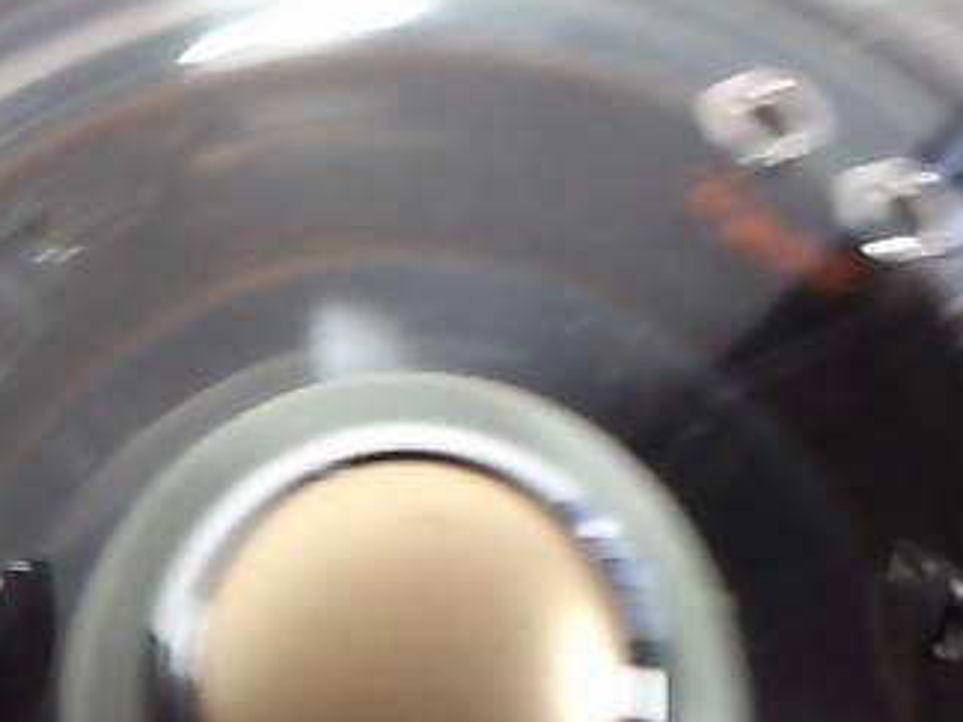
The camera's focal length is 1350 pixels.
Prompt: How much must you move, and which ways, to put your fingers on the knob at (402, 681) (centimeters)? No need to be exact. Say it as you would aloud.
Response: Left by one centimetre, then down by zero centimetres, then back by one centimetre.

